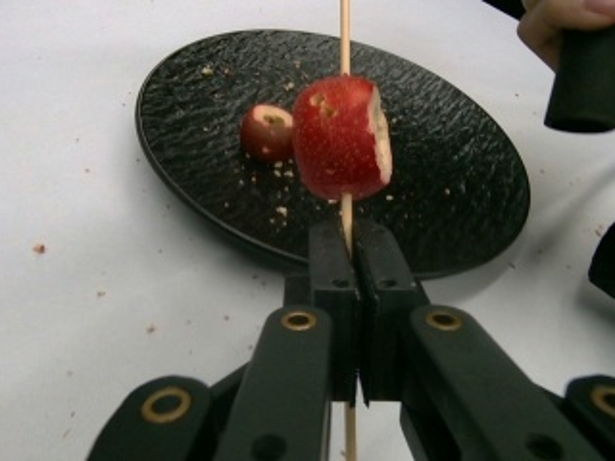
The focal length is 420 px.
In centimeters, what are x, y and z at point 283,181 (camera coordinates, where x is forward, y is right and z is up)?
(19.9, -1.1, 2.3)

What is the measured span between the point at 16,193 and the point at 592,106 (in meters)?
0.227

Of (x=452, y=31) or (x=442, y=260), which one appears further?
(x=452, y=31)

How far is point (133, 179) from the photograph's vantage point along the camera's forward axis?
0.638 ft

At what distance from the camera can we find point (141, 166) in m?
0.201

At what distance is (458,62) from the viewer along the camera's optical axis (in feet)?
1.222

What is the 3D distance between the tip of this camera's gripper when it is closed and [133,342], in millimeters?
81

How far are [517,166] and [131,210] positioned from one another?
0.202m

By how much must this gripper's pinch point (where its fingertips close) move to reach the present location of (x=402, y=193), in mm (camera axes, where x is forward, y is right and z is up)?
(100, 40, 27)

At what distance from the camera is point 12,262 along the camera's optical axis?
15.3 centimetres

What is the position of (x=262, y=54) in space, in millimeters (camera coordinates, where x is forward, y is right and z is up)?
(267, -29, 113)

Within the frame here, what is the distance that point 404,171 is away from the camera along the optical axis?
22.8 centimetres

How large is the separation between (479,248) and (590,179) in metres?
0.162

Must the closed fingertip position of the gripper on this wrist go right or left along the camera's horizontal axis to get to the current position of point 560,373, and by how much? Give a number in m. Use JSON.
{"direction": "right", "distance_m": 0.096}

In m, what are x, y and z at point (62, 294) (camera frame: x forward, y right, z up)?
(0.149, -0.088, -0.023)

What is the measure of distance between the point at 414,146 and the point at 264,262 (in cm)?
12.3

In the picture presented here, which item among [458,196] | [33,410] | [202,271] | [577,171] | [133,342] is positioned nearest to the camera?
[33,410]

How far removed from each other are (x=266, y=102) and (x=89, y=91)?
9.9 centimetres

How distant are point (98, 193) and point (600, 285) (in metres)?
0.229

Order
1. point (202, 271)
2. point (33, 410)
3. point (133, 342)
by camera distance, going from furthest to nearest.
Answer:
point (202, 271)
point (133, 342)
point (33, 410)

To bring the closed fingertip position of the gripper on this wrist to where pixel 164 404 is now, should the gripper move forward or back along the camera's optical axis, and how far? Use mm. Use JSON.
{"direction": "back", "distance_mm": 55}

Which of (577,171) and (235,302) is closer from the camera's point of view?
(235,302)

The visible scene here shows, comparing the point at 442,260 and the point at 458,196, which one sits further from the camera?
the point at 458,196

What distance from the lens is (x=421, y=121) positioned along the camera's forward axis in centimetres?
26.3

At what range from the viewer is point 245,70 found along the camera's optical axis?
25.5cm

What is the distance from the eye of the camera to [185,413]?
56mm

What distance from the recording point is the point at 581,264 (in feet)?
0.729
